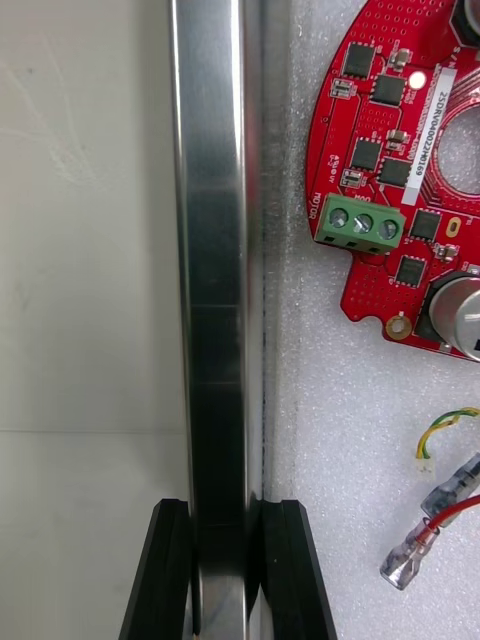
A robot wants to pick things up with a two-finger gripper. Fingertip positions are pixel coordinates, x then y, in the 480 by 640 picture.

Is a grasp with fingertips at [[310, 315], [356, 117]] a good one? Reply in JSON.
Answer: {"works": true}

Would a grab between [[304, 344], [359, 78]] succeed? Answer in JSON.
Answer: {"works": true}

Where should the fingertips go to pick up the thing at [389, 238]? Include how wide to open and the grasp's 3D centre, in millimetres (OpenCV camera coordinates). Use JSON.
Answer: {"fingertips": [[332, 299], [377, 148]], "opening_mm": 33, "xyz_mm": [27, -20, 85]}

